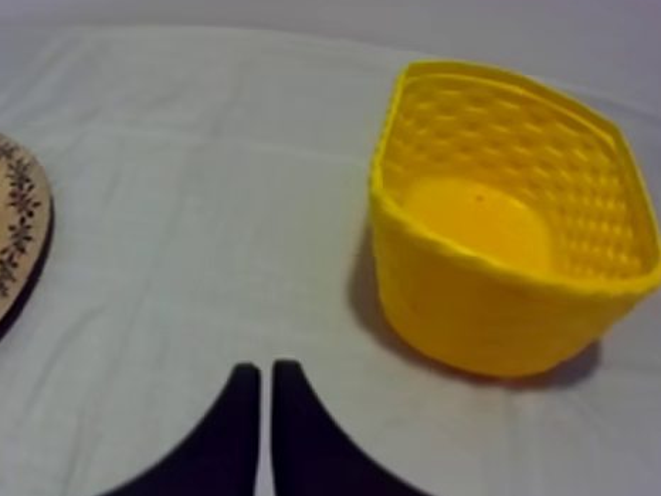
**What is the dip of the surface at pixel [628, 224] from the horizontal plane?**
Approximately 83 degrees.

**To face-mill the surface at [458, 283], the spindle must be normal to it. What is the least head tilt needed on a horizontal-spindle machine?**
Approximately 8 degrees.

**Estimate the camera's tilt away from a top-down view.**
Approximately 45 degrees.

